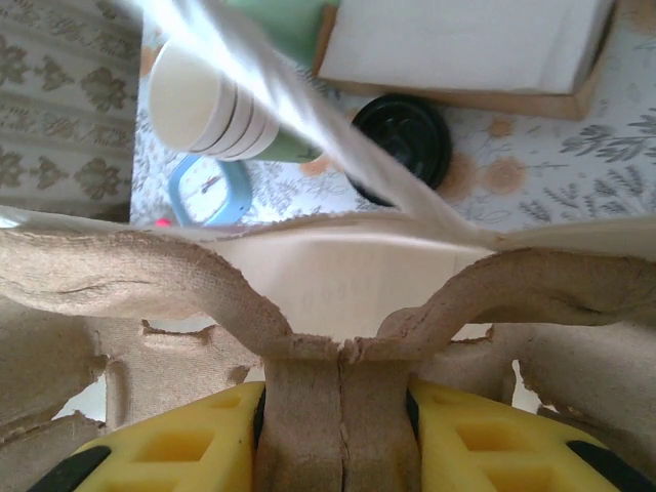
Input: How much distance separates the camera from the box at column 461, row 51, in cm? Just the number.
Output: 27.8
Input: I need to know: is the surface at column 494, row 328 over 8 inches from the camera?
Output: nope
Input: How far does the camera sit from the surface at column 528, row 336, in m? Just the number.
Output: 0.095
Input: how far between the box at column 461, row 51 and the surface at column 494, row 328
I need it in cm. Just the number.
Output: 24.7
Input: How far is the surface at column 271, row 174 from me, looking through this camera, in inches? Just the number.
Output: 17.8
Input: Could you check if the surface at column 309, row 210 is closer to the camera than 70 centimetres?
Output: yep
